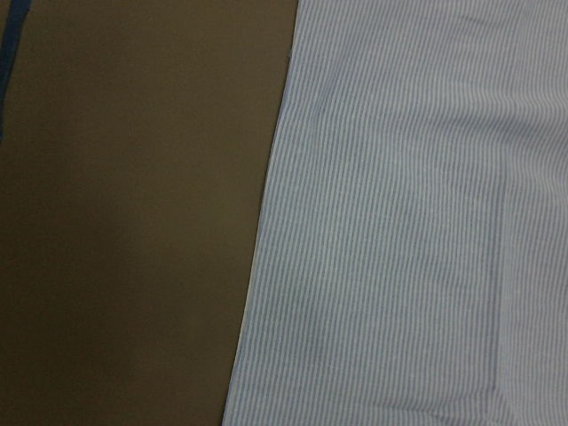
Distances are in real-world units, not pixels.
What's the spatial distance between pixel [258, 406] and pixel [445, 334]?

10.1 cm

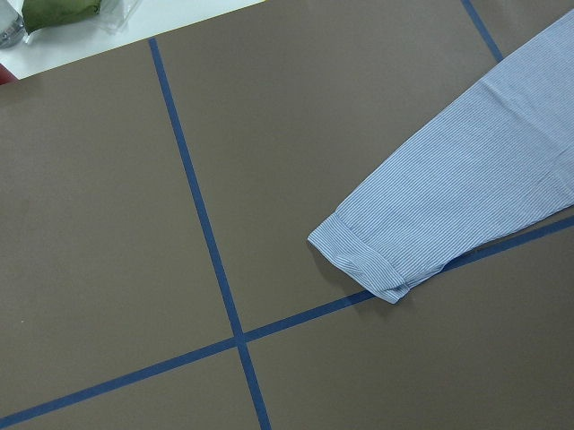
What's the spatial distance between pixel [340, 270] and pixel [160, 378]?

21.7 cm

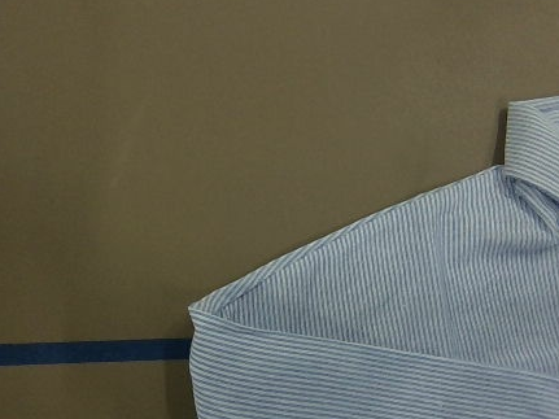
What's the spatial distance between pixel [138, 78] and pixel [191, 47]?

3.2 cm

